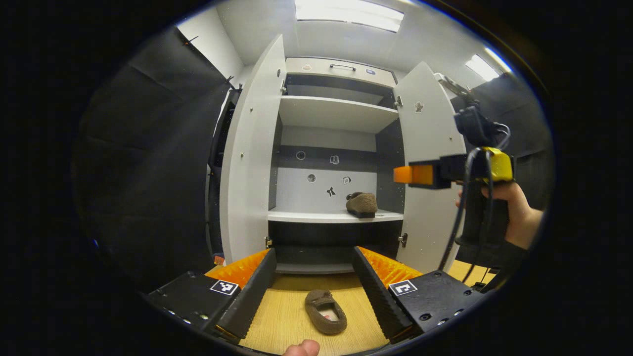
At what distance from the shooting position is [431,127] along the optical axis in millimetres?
342

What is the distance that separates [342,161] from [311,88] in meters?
0.43

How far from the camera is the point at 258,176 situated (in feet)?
1.14

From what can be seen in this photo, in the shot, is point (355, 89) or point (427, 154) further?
point (355, 89)

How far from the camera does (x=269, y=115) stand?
386 millimetres

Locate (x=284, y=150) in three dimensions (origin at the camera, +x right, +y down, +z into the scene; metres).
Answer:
(-0.149, -0.161, 0.732)

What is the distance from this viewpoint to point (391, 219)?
467mm

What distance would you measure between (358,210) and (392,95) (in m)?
0.57

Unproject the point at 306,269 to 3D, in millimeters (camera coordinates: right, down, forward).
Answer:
(-29, 327, 437)

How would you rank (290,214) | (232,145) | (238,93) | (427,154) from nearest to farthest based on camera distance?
(232,145), (427,154), (290,214), (238,93)

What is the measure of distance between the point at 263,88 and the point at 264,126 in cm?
10.8

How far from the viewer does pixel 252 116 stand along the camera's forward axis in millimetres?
259

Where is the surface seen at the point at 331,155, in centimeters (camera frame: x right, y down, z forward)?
(7.9, -13.3, 75.1)

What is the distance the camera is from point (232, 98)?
3.356 feet

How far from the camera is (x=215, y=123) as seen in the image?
895mm

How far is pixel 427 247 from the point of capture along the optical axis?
1.057 ft

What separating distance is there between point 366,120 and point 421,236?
56.0 cm

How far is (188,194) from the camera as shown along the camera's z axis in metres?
0.68

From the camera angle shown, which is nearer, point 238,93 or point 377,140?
point 377,140

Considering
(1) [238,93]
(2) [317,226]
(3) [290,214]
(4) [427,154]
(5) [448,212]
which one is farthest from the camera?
(1) [238,93]

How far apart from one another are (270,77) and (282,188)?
1.782ft

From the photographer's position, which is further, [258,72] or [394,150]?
[394,150]

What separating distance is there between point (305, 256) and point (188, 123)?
0.99 metres
